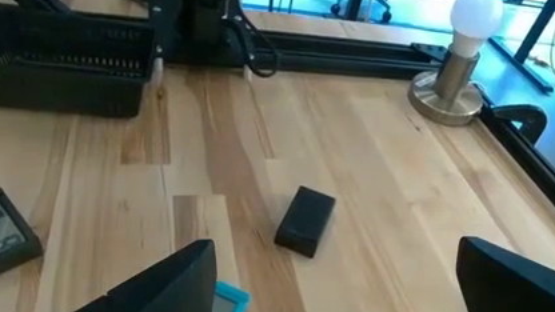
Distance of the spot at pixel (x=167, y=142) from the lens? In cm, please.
Approximately 43cm
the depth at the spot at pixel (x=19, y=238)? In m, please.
Approximately 0.30m
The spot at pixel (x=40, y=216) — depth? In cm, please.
Approximately 33cm
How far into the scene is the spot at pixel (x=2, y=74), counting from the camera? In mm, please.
Approximately 380mm
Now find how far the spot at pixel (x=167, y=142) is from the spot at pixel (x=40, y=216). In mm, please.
Approximately 132mm
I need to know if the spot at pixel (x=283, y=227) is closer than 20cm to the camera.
Nope
